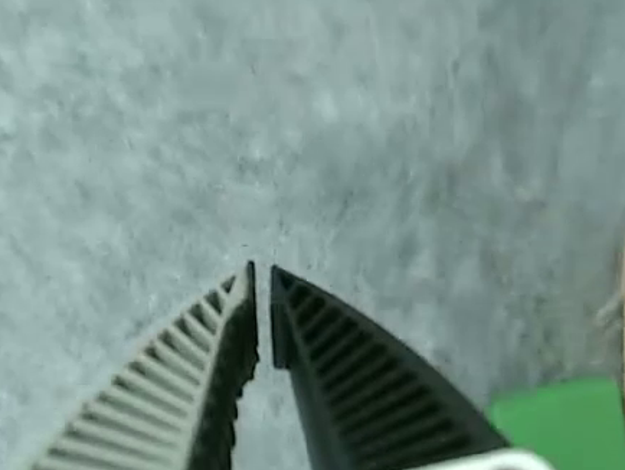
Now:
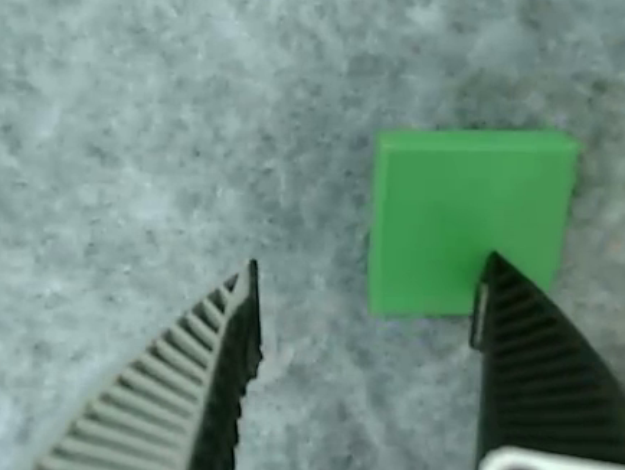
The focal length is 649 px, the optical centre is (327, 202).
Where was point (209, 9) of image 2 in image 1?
hidden
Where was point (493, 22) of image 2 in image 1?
[463, 266]
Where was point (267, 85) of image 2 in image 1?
hidden
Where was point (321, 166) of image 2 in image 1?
hidden
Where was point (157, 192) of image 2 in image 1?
[254, 397]
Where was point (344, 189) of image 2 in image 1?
hidden
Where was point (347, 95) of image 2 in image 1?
[377, 320]
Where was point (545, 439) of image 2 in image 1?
on the gripper
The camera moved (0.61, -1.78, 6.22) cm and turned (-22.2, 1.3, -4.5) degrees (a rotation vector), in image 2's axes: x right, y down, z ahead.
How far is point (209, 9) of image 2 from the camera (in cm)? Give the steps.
Same point in image 1: hidden, so can't triangulate
Depth by eye ≈ 11.1 cm
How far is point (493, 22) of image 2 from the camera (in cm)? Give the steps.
Same point in image 1: (463, 266)
Lens distortion: small
Without the rotation = (463, 266) rotated by (22.2, -1.3, 4.5) degrees = (457, 20)
Shift in x = 457 - 493 = -36 px
Pixels from centre = 457 - 327 = 130 px
Depth = (focal length × move right - pixels from centre × move ahead) / shift = (649 × 0.61 - 130 × 6.22) / (-36) = (395.89 - 808.6) / (-36) = -412.71 / (-36) = 11.5 cm
